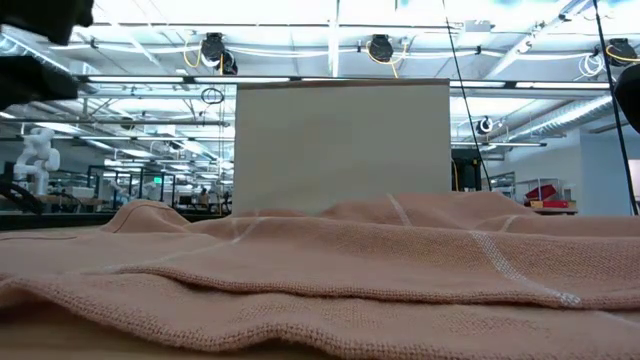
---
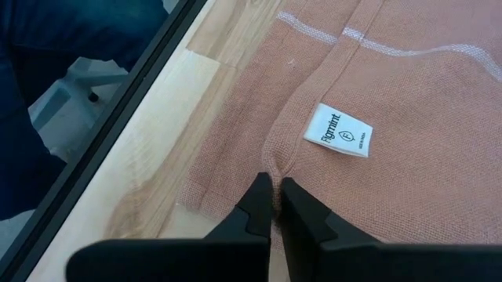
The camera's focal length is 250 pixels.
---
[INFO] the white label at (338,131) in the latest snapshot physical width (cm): 3.4
